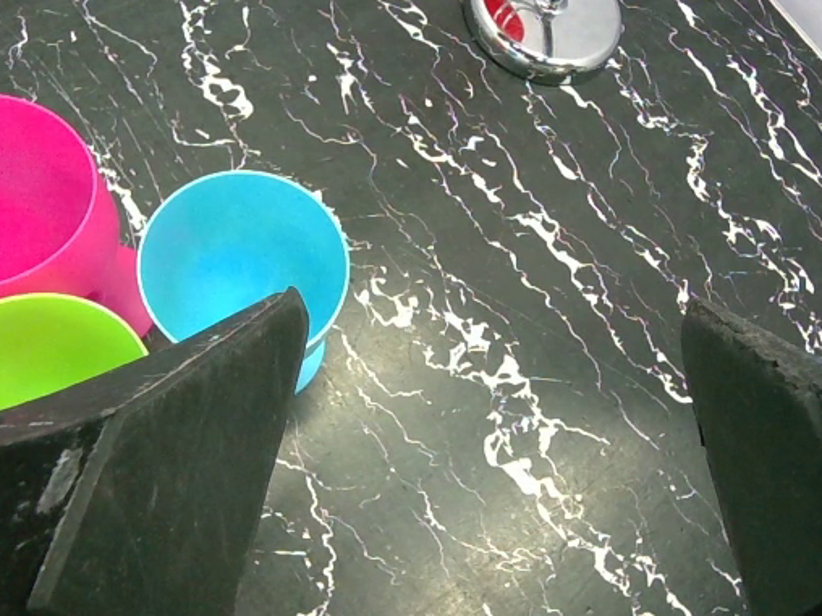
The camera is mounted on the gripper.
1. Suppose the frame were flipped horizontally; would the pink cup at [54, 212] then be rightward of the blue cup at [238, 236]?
Yes
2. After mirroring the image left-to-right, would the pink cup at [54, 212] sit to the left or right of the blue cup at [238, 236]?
Right
